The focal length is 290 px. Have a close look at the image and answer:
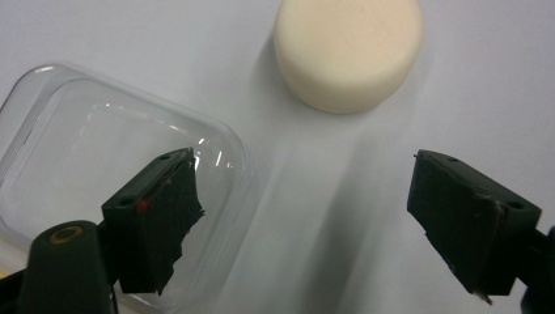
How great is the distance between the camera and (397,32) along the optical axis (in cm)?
11.5

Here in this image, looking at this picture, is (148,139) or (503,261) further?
(148,139)

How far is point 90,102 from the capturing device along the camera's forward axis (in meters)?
0.167

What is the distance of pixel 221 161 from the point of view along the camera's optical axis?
15.2cm

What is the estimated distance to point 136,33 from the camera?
173mm

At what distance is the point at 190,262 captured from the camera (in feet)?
0.474

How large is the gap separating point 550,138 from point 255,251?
0.505 feet

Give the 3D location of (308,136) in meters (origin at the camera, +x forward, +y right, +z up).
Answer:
(0.150, 0.016, 0.011)

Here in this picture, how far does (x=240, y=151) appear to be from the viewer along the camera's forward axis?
0.152 meters

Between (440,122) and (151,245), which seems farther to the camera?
(440,122)

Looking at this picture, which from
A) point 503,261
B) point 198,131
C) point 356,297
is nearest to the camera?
point 503,261

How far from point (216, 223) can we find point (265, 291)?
0.041m

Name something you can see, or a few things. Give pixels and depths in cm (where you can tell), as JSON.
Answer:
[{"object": "puck", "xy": [347, 52], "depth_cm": 11.5}, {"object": "clear lid", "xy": [84, 162]}]

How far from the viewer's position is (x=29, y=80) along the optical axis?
175 mm

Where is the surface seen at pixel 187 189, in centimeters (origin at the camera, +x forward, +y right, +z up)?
(9.2, -2.9, -1.0)

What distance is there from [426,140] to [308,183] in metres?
0.063

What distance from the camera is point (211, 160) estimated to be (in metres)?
0.153
